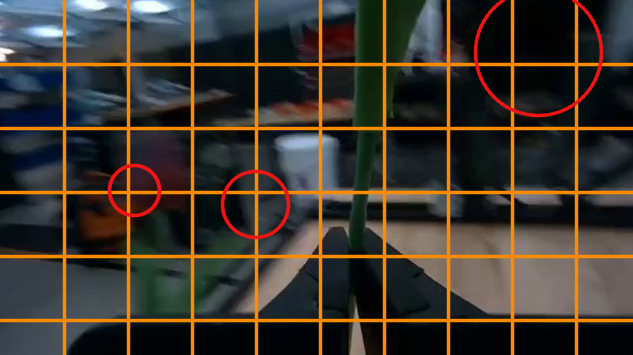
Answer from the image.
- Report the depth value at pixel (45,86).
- Roughly 3.93 m from the viewpoint.
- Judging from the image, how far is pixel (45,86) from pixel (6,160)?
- 0.92 m or so.
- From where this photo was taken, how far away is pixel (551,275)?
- It's 0.52 m away.
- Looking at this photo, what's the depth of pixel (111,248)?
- Around 2.64 m.
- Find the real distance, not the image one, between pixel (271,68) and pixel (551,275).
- approx 4.18 m
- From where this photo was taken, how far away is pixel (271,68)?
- It's 4.32 m away.
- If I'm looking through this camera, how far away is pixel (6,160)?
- 3.85 m from the camera.
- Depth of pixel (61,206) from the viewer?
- Around 2.59 m.
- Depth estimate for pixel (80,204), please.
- Looks like 2.54 m.
